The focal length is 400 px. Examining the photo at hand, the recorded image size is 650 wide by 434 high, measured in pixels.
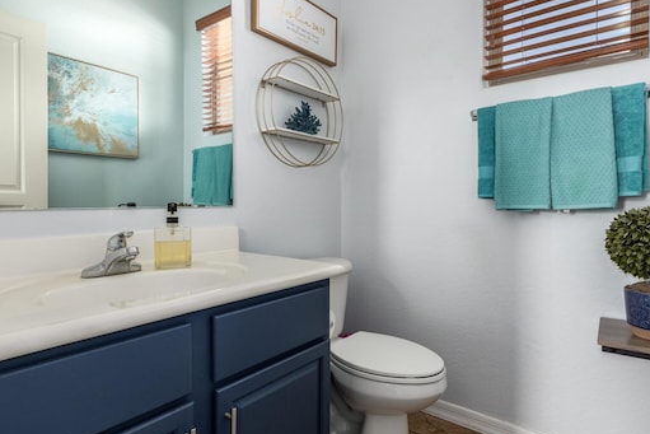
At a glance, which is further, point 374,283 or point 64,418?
point 374,283

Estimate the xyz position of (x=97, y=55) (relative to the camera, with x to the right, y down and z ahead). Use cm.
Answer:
(-68, -49, 121)

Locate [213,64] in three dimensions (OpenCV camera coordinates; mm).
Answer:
(-418, -576, 1496)

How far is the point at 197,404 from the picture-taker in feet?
2.84

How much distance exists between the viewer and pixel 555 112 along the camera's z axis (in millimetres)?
1449

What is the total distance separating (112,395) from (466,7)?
6.12ft

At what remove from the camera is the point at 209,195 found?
151 centimetres

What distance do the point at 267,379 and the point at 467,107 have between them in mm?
1376

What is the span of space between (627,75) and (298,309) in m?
1.39

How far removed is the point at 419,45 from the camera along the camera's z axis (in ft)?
6.06

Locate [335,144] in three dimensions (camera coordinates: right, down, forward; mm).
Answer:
(57, -380, 2056)

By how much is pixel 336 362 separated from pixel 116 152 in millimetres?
1049

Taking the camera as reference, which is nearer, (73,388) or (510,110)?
(73,388)

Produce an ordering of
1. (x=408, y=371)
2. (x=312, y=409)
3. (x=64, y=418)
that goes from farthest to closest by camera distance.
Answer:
1. (x=408, y=371)
2. (x=312, y=409)
3. (x=64, y=418)

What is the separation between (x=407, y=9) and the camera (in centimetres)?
187

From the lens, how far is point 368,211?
2059 millimetres

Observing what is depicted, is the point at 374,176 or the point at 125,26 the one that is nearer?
the point at 125,26

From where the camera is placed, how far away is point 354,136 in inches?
82.6

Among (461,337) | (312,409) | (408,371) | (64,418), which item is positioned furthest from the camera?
(461,337)

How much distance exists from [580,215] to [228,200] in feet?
4.45

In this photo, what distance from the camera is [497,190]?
1.57 meters

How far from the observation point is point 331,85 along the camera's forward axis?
6.72ft

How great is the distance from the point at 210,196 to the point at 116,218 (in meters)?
0.34
